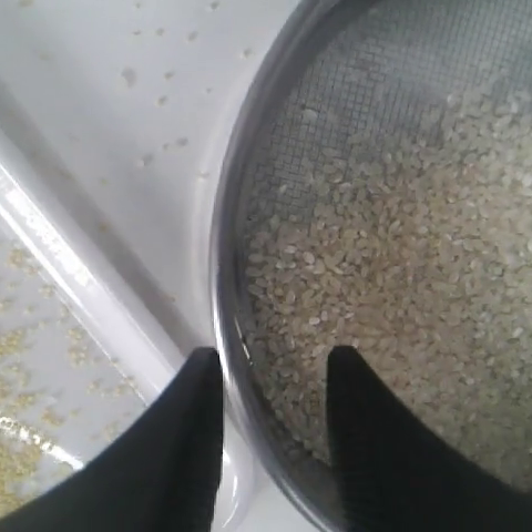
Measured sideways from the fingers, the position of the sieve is 2.8 centimetres to the right.
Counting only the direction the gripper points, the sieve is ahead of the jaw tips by 8.2 centimetres.
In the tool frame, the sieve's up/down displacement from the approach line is 5.9 centimetres up.
